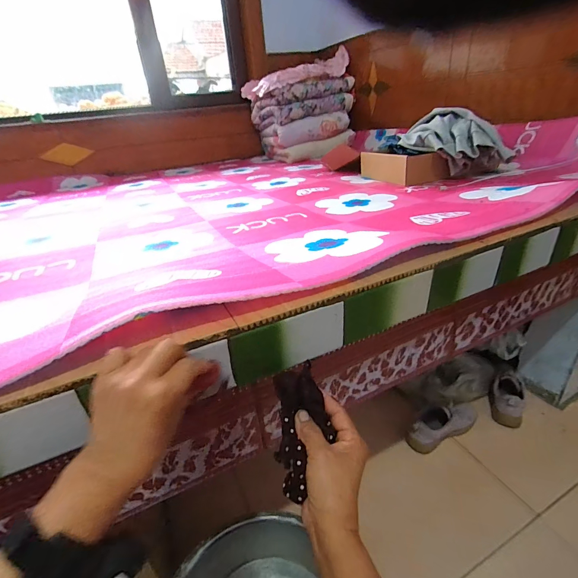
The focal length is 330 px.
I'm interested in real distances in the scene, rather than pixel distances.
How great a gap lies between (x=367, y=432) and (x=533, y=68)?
1.367 m

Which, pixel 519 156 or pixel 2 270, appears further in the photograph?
pixel 519 156

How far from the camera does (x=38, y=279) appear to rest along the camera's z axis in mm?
587

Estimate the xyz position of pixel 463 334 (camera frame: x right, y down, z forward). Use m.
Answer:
(0.338, 0.089, 0.647)

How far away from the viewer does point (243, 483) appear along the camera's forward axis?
84.0 centimetres

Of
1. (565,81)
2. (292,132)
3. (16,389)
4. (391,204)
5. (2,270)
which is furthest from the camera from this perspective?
(292,132)

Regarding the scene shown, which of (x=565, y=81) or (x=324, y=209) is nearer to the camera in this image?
(x=324, y=209)

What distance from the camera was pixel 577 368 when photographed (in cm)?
99.7

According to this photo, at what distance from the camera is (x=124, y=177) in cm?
172.8

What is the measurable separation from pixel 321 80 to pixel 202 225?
4.752 ft

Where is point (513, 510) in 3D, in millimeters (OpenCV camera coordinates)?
(544, 535, 806)

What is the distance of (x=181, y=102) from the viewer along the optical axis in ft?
6.342

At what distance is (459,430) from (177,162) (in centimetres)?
192.3

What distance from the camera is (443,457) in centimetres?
91.7

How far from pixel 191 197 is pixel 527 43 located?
1.307m

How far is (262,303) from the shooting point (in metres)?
0.404

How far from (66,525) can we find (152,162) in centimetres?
198.7

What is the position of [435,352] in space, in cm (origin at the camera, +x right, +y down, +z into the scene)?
(27.4, 11.9, 62.4)

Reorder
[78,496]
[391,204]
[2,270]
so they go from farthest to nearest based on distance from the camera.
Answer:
[391,204], [2,270], [78,496]

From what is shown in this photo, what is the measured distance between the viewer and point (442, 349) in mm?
632

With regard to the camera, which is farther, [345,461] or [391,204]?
[391,204]

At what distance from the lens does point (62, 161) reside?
5.492ft

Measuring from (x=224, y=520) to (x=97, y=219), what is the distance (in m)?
0.853
